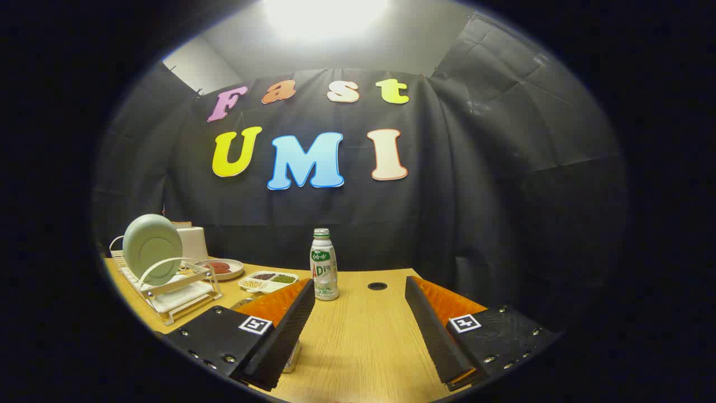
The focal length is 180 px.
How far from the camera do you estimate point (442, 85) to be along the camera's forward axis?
2.546ft

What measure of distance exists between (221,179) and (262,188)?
27.9cm

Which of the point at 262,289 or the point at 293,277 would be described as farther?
the point at 293,277

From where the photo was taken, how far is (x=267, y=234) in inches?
27.97

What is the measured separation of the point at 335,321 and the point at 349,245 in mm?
465

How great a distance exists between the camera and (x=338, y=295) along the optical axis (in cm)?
38.5

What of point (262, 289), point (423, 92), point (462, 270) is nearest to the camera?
point (262, 289)

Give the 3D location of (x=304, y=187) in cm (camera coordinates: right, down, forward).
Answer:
(-25.1, -10.4, 75.7)

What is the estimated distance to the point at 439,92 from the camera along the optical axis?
0.814 meters

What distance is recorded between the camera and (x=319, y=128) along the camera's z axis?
0.810 metres

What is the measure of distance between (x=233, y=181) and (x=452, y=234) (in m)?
1.058

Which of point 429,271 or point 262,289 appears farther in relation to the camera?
point 429,271

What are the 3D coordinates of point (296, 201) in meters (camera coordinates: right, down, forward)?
(-0.282, -0.037, 0.745)

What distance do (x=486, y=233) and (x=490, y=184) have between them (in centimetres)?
20.6

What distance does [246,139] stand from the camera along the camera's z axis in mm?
771

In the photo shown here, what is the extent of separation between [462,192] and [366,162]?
44.8 centimetres

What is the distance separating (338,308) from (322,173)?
0.622 metres

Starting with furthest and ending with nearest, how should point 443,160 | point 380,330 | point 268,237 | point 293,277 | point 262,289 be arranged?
point 443,160
point 268,237
point 293,277
point 262,289
point 380,330

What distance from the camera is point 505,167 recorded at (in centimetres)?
47.5

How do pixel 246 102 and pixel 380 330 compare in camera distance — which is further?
pixel 246 102

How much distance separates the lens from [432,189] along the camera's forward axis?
78.2 cm

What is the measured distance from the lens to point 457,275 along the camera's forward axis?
641mm

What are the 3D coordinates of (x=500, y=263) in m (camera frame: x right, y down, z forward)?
(0.468, 0.213, 0.465)
